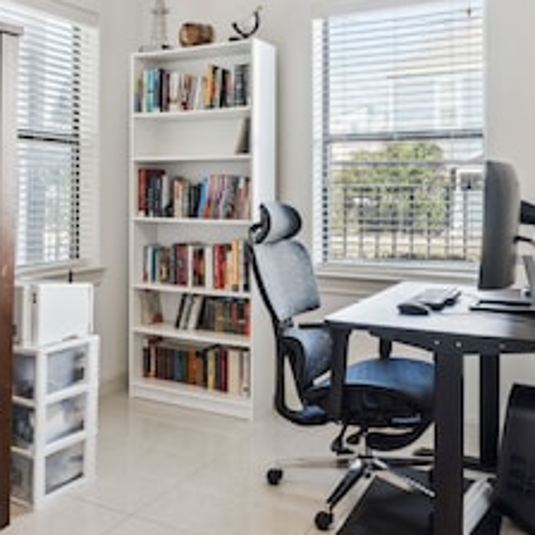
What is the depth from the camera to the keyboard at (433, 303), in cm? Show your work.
Edges: (397, 309), (462, 293)
Real span across the line of sight ≈ 25.7 cm
Apparent span = sqrt((462 - 397)^2 + (309 - 293)^2) = 67 px
Focal length ≈ 690 px
Distance from the camera = focal length * real span / apparent span = 690 * 25.7 / 67 = 264.7 cm
